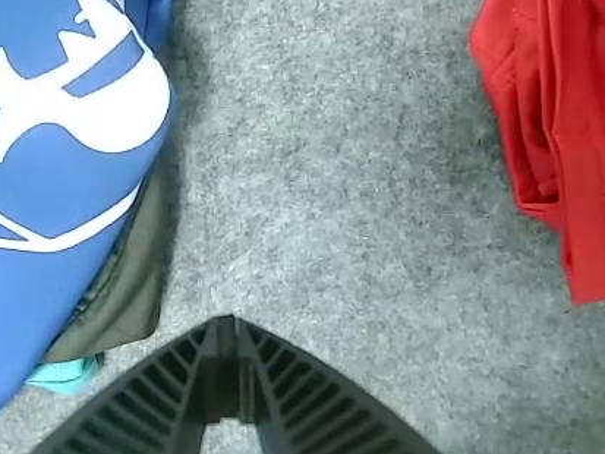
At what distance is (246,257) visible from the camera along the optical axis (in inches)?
9.86

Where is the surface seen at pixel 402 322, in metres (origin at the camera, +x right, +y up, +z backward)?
(0.036, -0.035, -0.241)

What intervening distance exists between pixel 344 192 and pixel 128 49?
0.09 m

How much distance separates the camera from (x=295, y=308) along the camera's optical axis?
0.807ft

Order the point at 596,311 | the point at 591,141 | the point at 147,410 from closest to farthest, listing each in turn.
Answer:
the point at 147,410 → the point at 591,141 → the point at 596,311

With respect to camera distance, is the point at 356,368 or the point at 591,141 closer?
the point at 591,141

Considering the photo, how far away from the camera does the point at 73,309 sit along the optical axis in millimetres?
232

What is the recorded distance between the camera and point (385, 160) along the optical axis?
244mm

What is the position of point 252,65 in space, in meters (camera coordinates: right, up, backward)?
(-0.019, 0.062, -0.252)

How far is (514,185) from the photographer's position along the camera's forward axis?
0.766ft

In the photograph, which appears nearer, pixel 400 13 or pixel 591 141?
pixel 591 141

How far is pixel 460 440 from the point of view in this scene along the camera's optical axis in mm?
235

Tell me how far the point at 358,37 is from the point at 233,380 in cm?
16.6

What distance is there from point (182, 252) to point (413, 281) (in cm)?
8.9

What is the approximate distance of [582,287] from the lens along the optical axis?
214 mm

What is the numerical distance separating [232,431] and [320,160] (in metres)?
0.11

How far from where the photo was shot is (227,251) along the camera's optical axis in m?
0.25

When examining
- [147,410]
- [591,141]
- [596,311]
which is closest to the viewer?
[147,410]

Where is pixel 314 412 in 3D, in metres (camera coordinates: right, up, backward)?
(0.002, -0.027, -0.098)

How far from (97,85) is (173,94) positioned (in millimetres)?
26

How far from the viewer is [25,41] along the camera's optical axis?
0.690ft

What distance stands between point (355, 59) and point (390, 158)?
0.130 ft
